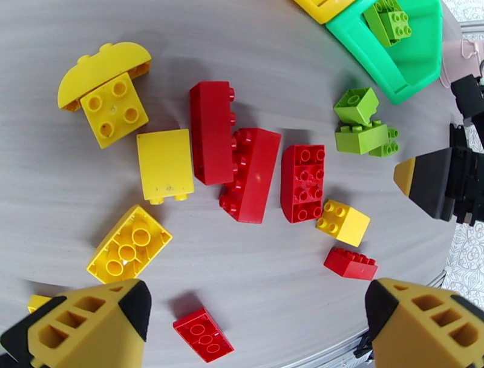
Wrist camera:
If a left-to-right scan line sweeps across the photo, does it pass the gripper before or after the yellow lego at (163, 151)? after
Which side of the red lego at (242, 197) is the yellow lego at (163, 151) not on, left or right? right
